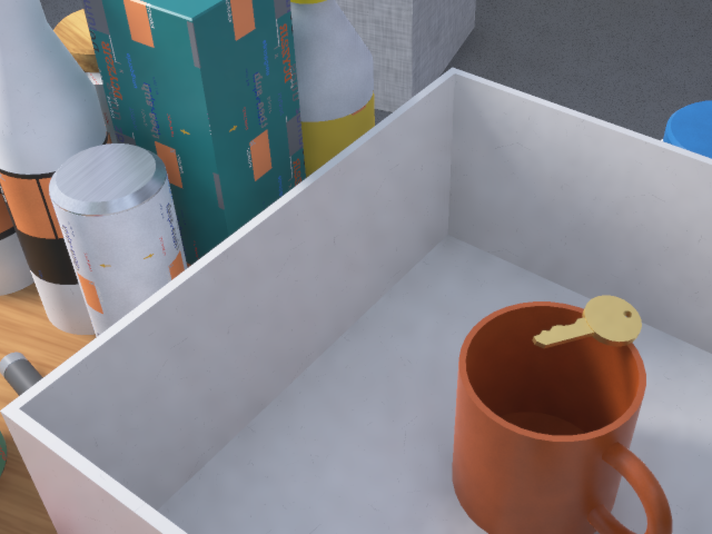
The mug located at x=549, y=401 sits 46.2 cm from the camera.
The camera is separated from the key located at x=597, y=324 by 40.0 cm.
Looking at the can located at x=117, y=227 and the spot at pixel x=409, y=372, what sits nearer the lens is the can located at x=117, y=227.
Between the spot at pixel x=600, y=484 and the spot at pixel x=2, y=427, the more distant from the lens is the spot at pixel x=2, y=427.
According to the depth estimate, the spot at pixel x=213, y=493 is 44.7 cm from the camera.
